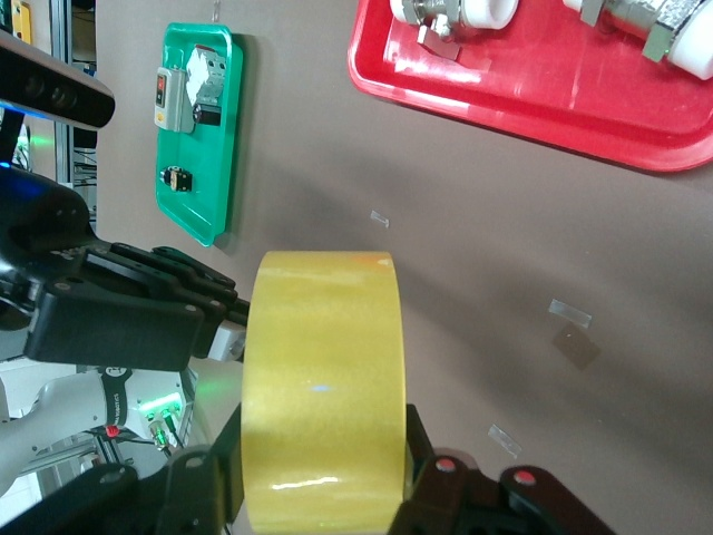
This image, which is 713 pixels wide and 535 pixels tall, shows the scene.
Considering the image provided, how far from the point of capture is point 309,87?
0.527m

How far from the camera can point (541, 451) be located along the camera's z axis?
35.2 cm

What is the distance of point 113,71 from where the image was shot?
3.569ft

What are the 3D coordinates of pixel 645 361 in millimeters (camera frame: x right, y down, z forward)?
(196, 63, 292)

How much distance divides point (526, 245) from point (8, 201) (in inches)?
13.43

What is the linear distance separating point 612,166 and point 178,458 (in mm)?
312

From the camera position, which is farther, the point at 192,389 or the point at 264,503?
the point at 192,389

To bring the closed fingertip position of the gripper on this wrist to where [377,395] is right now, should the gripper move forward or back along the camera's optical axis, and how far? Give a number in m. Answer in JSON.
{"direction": "back", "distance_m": 0.031}

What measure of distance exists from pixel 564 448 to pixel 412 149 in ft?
0.960

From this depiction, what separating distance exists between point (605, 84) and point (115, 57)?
1.164 m

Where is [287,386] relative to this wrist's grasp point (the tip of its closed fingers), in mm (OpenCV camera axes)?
(-11, -23, -30)

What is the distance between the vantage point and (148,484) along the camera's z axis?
4.27 inches

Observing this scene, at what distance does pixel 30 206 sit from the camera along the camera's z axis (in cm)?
22.4

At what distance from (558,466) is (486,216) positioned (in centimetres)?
21.1

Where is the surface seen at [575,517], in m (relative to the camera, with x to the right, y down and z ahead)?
(0.047, 0.054, 0.093)

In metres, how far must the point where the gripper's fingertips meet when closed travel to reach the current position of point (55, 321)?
0.134

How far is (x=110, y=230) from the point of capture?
123.6 cm

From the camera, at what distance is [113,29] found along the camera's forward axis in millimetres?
1054

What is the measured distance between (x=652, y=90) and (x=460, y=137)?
0.480 ft

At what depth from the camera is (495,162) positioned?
35.9 cm

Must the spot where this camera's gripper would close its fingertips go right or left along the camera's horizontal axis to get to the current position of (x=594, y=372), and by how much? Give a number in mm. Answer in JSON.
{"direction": "right", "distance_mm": 185}

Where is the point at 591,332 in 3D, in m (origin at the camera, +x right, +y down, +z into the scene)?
(0.171, 0.047, 0.316)

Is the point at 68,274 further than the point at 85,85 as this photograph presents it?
No

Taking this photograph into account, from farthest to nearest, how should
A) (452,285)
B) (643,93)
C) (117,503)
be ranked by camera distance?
(452,285)
(643,93)
(117,503)

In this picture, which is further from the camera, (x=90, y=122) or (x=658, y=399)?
(x=658, y=399)

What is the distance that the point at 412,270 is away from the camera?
434mm

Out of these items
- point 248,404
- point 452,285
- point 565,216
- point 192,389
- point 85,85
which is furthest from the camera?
point 192,389
